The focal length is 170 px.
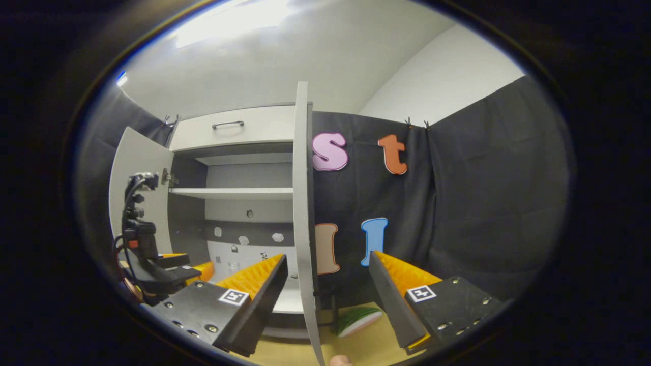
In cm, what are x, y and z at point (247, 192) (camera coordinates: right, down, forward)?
(-21.0, 1.9, 40.3)

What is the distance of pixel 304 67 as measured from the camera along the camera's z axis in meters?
1.25

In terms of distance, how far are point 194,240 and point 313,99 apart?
200.0 cm

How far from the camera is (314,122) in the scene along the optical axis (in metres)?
0.85

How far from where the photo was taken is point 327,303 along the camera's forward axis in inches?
28.16

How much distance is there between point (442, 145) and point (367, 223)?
2.316ft

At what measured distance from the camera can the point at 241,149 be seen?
450 millimetres

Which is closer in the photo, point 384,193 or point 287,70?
point 384,193

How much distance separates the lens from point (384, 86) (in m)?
1.41

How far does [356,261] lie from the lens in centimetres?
76.6

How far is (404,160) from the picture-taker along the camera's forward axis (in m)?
0.87

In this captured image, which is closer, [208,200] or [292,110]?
[292,110]

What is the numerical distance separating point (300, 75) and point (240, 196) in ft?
5.31

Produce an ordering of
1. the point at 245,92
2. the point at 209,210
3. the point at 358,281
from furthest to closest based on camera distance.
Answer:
the point at 245,92, the point at 358,281, the point at 209,210

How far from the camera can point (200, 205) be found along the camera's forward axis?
56.8 cm

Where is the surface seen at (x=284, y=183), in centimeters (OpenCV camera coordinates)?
(-17.5, -1.2, 67.2)

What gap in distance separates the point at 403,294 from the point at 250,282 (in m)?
0.10

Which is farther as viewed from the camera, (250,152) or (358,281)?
(358,281)

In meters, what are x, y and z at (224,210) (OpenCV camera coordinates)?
(-0.443, 0.122, 0.607)

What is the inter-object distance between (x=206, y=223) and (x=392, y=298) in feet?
2.58

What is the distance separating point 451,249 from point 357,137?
90.7 cm

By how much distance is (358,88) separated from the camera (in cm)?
154.8

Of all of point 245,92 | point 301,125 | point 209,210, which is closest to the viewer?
point 301,125
